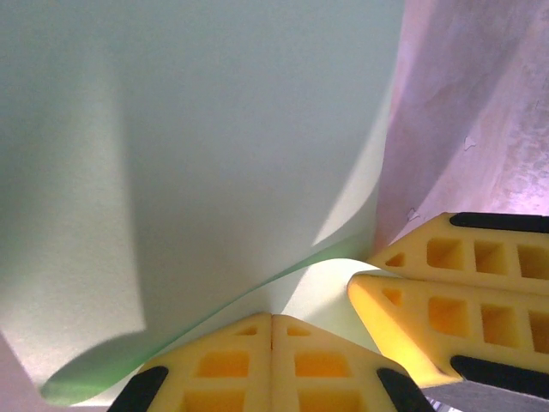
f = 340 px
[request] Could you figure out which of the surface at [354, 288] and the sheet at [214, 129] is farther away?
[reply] Looks like the surface at [354, 288].
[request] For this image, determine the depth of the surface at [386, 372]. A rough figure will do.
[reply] 6 cm, roughly.
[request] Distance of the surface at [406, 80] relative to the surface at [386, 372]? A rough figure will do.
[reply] Roughly 8 cm.
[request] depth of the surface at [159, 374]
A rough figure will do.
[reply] That's 6 cm.
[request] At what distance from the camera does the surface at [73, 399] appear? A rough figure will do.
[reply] Around 6 cm.
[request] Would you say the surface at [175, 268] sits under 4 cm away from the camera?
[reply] No
